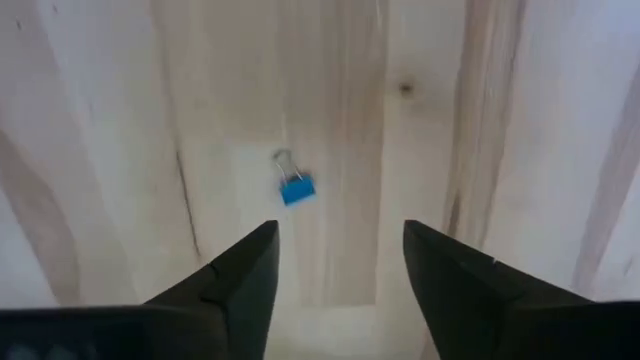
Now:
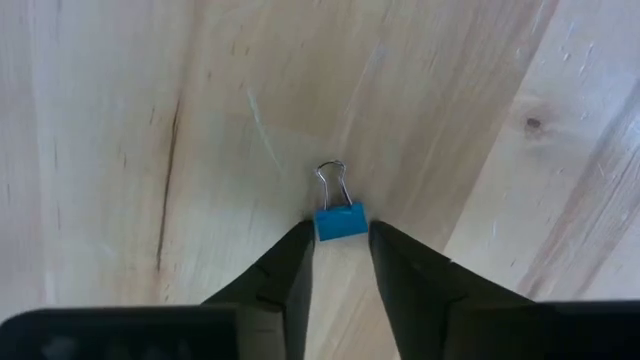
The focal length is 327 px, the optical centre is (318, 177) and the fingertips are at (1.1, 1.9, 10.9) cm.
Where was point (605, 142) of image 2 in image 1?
[460, 90]
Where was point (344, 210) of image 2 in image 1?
[298, 179]
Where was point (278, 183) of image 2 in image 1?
[254, 174]
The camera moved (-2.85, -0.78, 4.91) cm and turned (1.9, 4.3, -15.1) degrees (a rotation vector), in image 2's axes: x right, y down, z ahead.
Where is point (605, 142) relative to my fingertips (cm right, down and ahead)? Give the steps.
Match in image 1: (460, 90)
Lens distortion: small
With the camera's turn undone = (460, 90) rotated by (-1.9, -4.3, 15.1) degrees = (447, 139)
Disparity in x = 447 − 605 = -158 px
Pixels from centre = 447 − 318 = 129 px
Depth = (focal length × move right − pixels from centre × move ahead) / disparity = (327 × (-2.85) − 129 × 4.91) / (-158) = (-931.95 − 633.39) / (-158) = -1565.34 / (-158) = 9.9 cm
Right of the camera = (x − centre x) × depth / focal length = (605 − 318) × 9.9 / 327 = 8.7 cm
Down from the camera = (y − centre y) × depth / focal length = (142 − 177) × 9.9 / 327 = -1.1 cm
Offset = (right, down, depth) − fingertips = (8.7, -1.1, 9.9) − (1.1, 1.9, 10.9) = (7.6, -3.0, -1.0) cm
Would the fingertips close on that exact spot? no
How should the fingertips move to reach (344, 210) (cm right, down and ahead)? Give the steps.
Match in image 1: (298, 179)
Lens distortion: small
With the camera's turn undone = (298, 179) rotated by (-1.9, -4.3, 15.1) degrees = (272, 181)
Disparity in x = 272 − 344 = -72 px
Pixels from centre = 272 − 318 = -46 px
Depth = (focal length × move right − pixels from centre × move ahead) / disparity = (327 × (-2.85) − (-46) × 4.91) / (-72) = (-931.95 − (-225.86)) / (-72) = -706.09 / (-72) = 9.8 cm
Right of the camera = (x − centre x) × depth / focal length = (344 − 318) × 9.8 / 327 = 0.8 cm
Down from the camera = (y − centre y) × depth / focal length = (210 − 177) × 9.8 / 327 = 1.0 cm
Offset = (right, down, depth) − fingertips = (0.8, 1.0, 9.8) − (1.1, 1.9, 10.9) = (-0.3, -0.9, -1.1) cm
Would the fingertips close on that exact spot? maybe
